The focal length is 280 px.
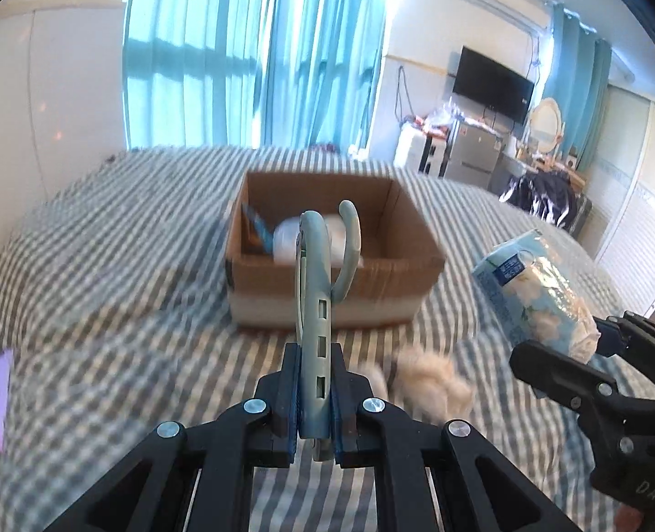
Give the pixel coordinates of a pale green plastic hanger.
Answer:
(316, 288)

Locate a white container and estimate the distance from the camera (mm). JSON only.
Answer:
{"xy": [286, 242], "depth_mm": 288}

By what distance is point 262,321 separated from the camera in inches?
11.27

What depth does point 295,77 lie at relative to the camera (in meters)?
1.866

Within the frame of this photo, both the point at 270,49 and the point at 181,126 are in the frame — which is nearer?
the point at 181,126

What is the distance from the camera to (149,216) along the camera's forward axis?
0.417 m

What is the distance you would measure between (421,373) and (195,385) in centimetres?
21.7

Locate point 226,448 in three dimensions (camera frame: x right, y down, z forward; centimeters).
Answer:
(-2.4, 4.5, 5.5)

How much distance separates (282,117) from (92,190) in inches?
77.31

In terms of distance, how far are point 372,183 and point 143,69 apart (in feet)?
3.047

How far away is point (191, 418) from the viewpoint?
0.201m

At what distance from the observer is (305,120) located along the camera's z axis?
2.124 m

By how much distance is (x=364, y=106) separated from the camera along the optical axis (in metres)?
2.026

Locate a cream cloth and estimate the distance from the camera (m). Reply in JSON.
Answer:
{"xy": [431, 374], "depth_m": 0.249}

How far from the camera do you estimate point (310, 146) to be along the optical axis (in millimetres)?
2231

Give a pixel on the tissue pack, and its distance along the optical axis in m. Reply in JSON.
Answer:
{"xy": [536, 288], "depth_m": 0.099}

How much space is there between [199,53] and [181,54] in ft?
0.504

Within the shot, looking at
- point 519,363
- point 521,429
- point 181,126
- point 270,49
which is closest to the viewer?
point 519,363

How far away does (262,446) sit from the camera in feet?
0.205

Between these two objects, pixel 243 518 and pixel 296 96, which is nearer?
pixel 243 518

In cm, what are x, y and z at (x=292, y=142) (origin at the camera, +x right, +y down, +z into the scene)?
(-28.6, -105.8, 222.4)

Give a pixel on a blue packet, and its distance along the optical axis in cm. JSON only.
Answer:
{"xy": [257, 228], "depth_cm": 31.7}
